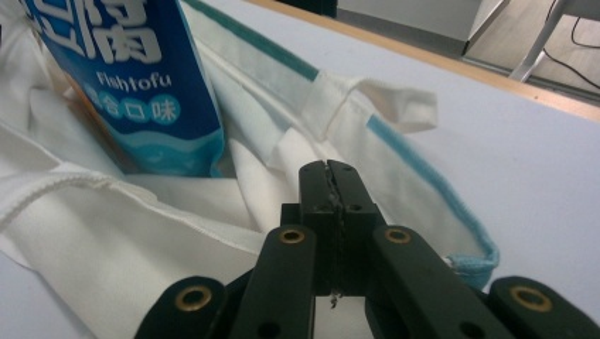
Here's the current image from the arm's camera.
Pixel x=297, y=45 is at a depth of 39.3 centimeters.
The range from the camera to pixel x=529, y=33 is 165.1 centimeters.
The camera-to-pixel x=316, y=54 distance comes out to 37.7 centimeters.
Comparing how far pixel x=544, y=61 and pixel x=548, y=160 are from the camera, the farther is pixel x=544, y=61.
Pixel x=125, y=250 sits 17.9 centimeters from the camera.
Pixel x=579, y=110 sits 31.6 centimeters from the camera.
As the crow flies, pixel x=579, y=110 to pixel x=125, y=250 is 42.9 centimeters.
